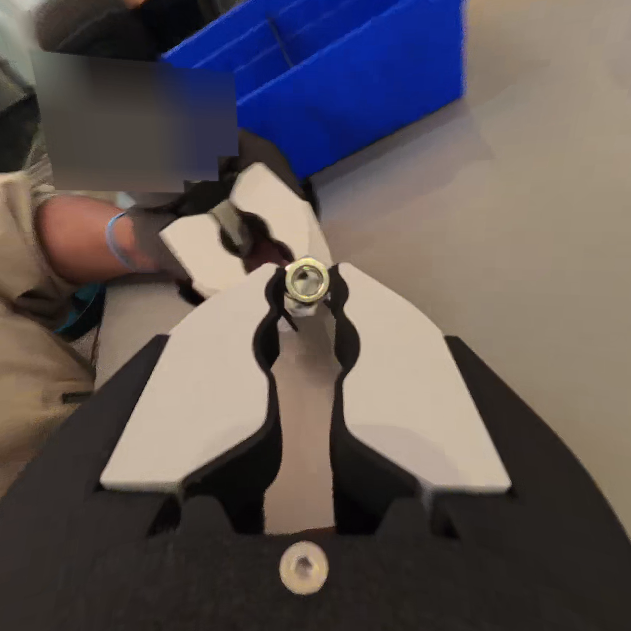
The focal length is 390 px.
is pixel column 415, row 351 more distant from the lens than pixel column 109, row 12
Options: Yes | No
No

How far away from the viewer does the nut @ column 306, row 281 sit?
Options: 22.4 centimetres | 35.5 centimetres | 14.2 centimetres
14.2 centimetres

Which is nearest the camera out of pixel column 439, row 15 and pixel column 88, row 482?
Options: pixel column 88, row 482 | pixel column 439, row 15
pixel column 88, row 482

Need depth of pixel column 269, row 273 from the camera.
Options: 19.8 centimetres | 7.1 centimetres | 33.1 centimetres | 11.9 centimetres
11.9 centimetres

